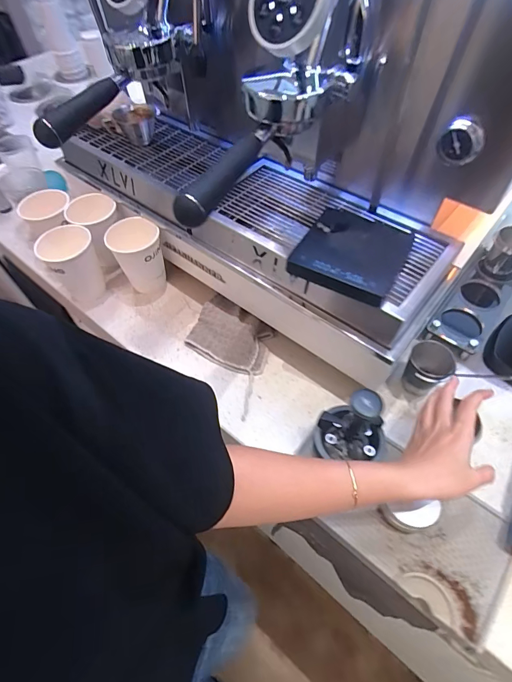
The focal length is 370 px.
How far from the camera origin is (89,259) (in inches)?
24.37

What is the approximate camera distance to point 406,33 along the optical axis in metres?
0.431

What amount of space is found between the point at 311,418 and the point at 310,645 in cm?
81.3

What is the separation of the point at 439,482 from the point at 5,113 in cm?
130.1

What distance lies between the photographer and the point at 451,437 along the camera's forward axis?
1.253 feet

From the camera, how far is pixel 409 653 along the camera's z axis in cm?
90.1

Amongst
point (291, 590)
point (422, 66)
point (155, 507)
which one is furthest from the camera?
point (291, 590)

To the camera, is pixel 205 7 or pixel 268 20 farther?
pixel 205 7

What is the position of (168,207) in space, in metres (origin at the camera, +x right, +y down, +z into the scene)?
(-0.140, -0.213, 0.587)

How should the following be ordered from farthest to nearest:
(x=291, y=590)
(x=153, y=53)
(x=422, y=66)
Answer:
(x=291, y=590) → (x=153, y=53) → (x=422, y=66)

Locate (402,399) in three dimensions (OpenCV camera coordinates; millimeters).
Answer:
(215, 86, 539)

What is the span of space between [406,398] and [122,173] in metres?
0.584

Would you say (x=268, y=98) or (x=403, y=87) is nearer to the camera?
(x=268, y=98)

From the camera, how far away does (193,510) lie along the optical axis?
272 millimetres

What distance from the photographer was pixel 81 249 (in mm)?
595

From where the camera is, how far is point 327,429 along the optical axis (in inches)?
18.30

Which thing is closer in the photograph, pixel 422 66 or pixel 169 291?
pixel 422 66

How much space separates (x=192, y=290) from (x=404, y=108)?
42.4 centimetres

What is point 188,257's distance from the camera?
2.023 ft

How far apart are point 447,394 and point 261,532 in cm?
84.2

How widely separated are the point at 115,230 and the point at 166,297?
0.455 feet

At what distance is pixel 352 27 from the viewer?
41.4 centimetres

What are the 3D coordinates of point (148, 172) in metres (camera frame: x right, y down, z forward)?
(-0.178, -0.279, 0.609)
